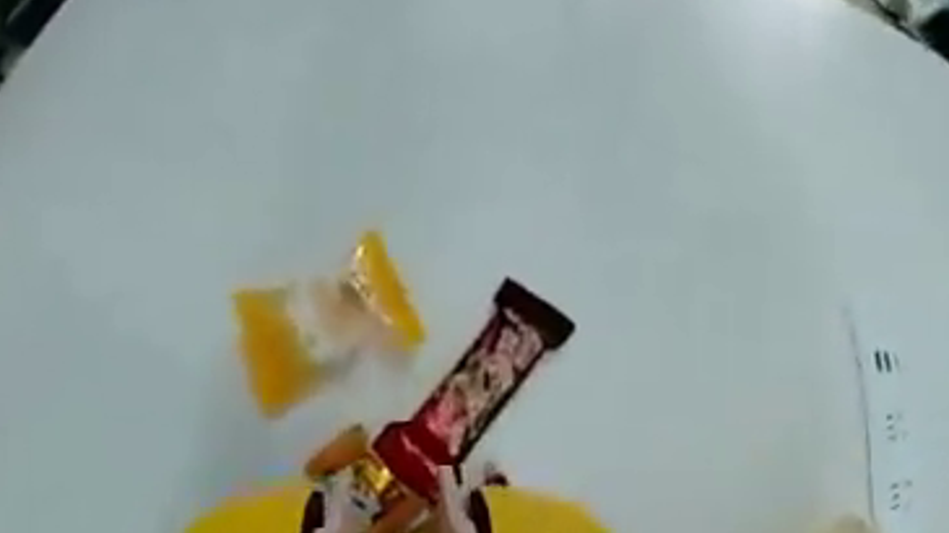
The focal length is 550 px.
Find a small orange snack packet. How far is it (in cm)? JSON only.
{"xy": [302, 331], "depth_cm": 21.0}
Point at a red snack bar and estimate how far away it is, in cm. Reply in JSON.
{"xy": [523, 331], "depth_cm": 22.2}
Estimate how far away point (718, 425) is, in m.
0.215
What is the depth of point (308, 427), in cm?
20.8
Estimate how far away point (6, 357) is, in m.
0.209
